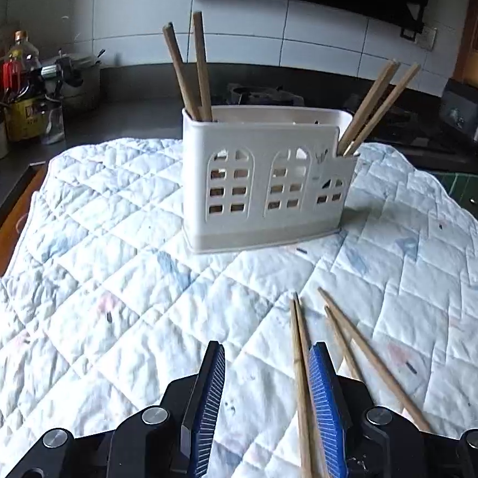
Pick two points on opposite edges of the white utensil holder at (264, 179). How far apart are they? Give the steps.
Real span ≈ 15.6 cm
Edge pixels: (268, 106), (271, 245)
Span in pixels = √((271 - 268)² + (245 - 106)²) = 139 px
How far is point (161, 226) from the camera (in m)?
0.387
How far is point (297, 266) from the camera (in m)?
0.360
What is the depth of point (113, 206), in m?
0.411
